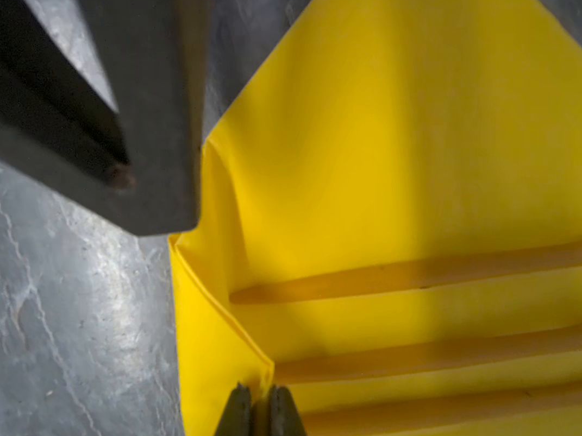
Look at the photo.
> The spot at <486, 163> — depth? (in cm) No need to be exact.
Looks like 13 cm.
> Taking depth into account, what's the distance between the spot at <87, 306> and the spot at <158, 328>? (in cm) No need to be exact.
Approximately 3 cm.
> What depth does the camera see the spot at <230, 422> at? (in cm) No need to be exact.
Its depth is about 8 cm.
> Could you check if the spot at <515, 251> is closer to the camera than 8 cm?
No
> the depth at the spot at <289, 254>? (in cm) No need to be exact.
Roughly 13 cm.
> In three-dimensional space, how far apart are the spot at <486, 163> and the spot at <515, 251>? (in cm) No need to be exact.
Best guess: 3 cm.
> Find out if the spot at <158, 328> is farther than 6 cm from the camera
Yes
